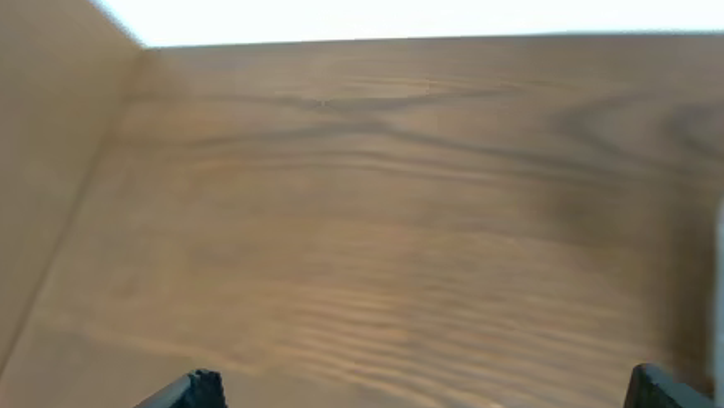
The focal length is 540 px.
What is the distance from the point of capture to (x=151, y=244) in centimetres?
57.1

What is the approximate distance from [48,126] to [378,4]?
37.3 cm

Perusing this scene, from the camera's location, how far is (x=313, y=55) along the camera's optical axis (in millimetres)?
601

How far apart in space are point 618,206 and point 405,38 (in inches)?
11.09

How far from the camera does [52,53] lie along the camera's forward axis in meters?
0.597

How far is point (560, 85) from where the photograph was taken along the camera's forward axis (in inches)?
18.79

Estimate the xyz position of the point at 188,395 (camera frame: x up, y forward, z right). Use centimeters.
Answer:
(-3.2, 9.2, -2.9)

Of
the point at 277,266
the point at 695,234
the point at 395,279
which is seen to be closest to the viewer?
the point at 695,234

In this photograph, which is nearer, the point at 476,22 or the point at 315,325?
the point at 315,325

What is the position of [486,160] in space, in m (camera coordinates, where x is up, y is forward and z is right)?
(0.039, 0.474, 0.112)

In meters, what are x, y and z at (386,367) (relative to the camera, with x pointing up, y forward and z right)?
(-0.131, 0.431, 0.021)

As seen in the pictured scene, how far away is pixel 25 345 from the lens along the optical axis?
0.575 m

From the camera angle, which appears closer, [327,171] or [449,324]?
[449,324]

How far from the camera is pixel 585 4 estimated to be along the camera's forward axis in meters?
0.466

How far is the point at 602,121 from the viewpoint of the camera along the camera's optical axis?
1.470 ft

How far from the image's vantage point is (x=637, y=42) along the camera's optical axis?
1.534 feet

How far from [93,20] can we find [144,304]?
1.093 ft

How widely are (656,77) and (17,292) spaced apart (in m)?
0.656

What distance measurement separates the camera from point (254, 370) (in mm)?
471

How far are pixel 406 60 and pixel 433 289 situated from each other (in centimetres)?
24.5

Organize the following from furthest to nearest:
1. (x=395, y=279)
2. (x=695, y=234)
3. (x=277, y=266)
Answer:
(x=277, y=266) → (x=395, y=279) → (x=695, y=234)

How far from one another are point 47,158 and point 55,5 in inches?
6.36

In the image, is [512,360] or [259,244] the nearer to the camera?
[512,360]
